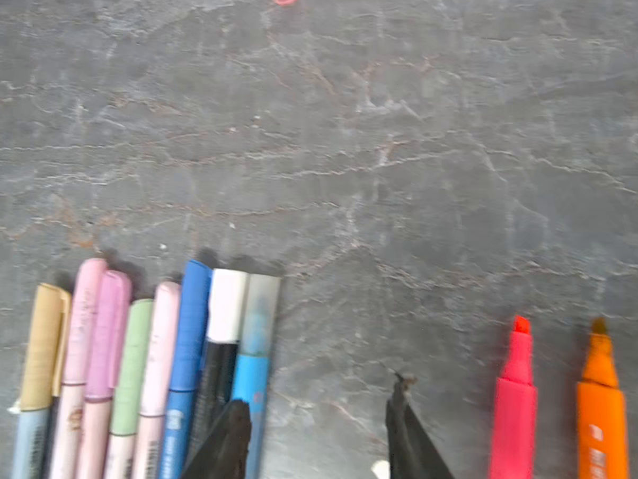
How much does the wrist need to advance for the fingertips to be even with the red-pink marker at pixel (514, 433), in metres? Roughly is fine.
0.03 metres
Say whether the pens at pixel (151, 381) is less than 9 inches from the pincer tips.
yes
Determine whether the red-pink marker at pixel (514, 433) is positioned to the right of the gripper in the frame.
yes
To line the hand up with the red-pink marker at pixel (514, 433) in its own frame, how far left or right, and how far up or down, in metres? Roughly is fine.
0.08 metres right, then 0.05 metres down
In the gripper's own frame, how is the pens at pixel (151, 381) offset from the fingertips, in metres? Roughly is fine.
0.08 metres left, then 0.05 metres down, then 0.06 metres forward
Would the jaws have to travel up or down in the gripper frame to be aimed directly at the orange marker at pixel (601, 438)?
down
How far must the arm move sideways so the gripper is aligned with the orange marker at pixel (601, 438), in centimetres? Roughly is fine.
11 centimetres right
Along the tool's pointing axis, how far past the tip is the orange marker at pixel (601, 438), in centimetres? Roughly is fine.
3 centimetres
